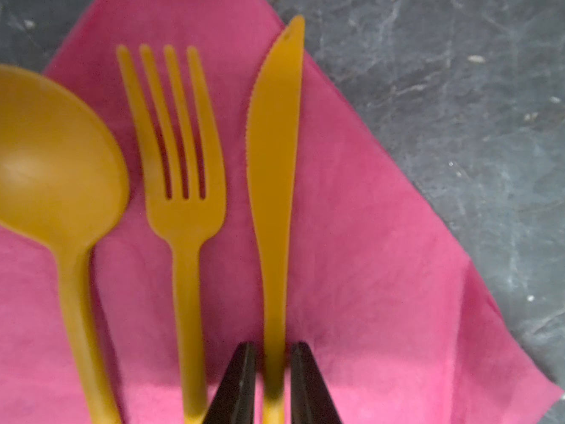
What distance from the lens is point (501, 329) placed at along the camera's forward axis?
93 millimetres

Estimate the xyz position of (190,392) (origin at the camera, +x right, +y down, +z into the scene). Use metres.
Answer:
(-0.030, 0.054, 0.093)

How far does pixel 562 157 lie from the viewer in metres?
0.091

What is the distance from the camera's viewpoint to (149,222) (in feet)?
0.261

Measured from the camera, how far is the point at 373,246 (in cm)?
9.0

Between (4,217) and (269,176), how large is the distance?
0.231 ft

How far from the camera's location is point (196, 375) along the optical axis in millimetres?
91

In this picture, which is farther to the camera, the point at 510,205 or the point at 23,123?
the point at 510,205

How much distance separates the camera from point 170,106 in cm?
7.3

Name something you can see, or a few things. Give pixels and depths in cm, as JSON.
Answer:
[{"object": "magenta paper napkin", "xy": [365, 260], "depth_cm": 9.1}, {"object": "orange spoon", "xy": [26, 150], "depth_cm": 6.4}]

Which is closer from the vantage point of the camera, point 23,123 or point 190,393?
point 23,123

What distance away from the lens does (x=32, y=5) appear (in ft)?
0.222

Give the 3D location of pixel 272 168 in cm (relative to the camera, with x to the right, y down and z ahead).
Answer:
(-0.3, -1.1, 7.9)

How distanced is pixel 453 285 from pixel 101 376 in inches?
4.54

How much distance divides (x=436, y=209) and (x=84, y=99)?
10.6 centimetres

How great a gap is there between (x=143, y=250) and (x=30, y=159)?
0.115 ft

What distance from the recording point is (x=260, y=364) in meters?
0.098
